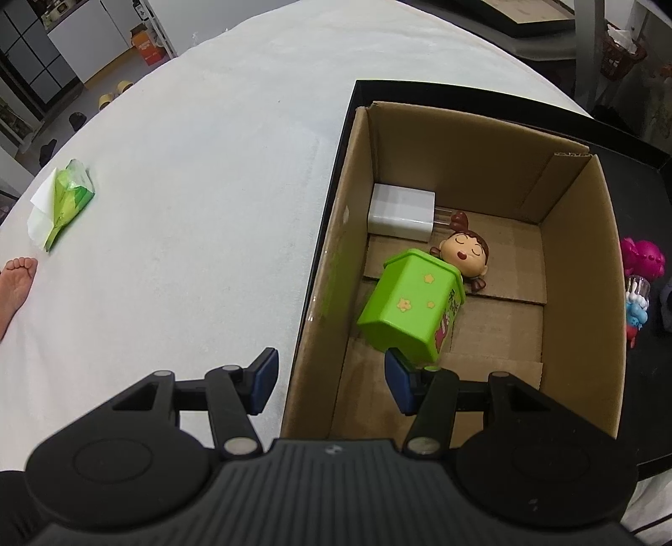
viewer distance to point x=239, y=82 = 0.36 metres.
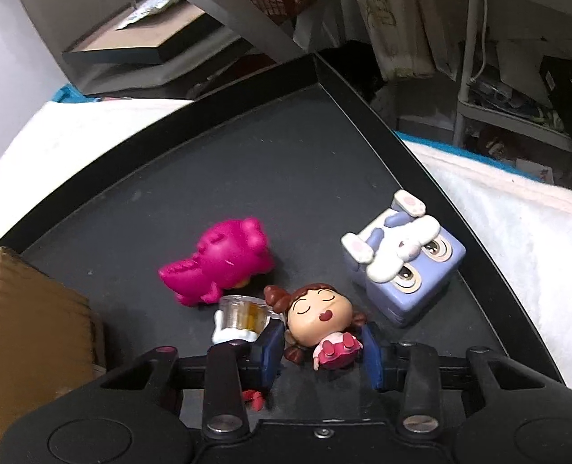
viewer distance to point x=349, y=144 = 0.24 metres.
